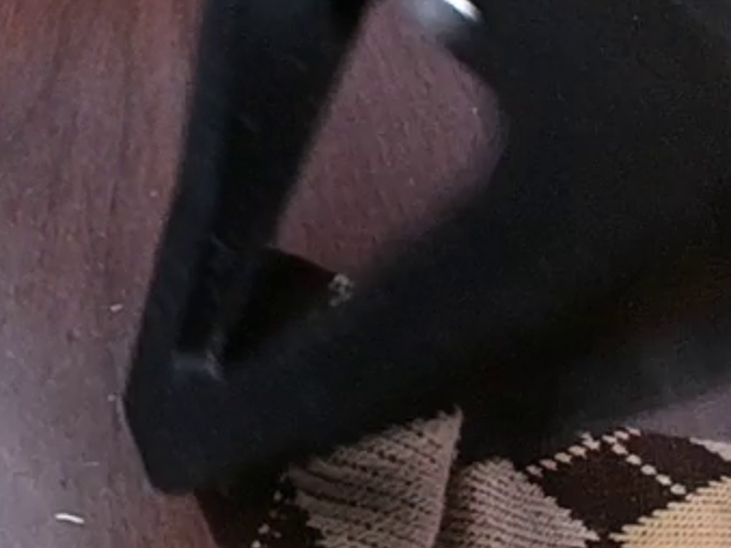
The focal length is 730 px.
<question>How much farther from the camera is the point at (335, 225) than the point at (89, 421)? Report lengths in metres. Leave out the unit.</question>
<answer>0.032</answer>
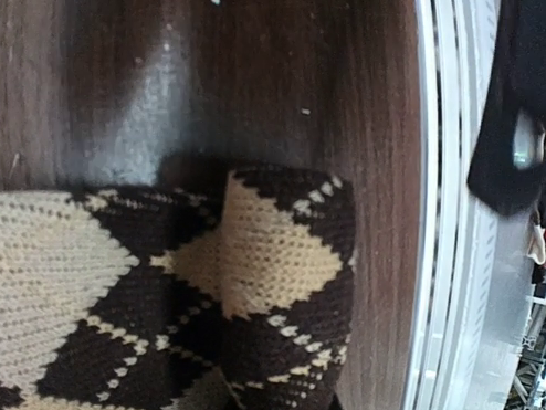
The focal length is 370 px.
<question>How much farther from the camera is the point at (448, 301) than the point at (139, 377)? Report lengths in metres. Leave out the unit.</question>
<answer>0.133</answer>
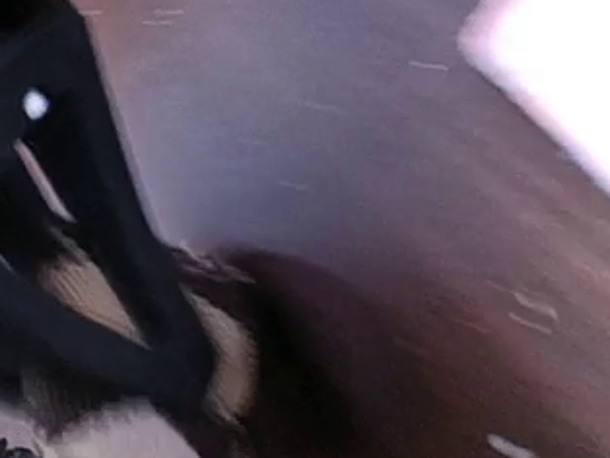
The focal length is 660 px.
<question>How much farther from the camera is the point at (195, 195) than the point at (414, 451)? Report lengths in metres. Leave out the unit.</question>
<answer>0.059</answer>
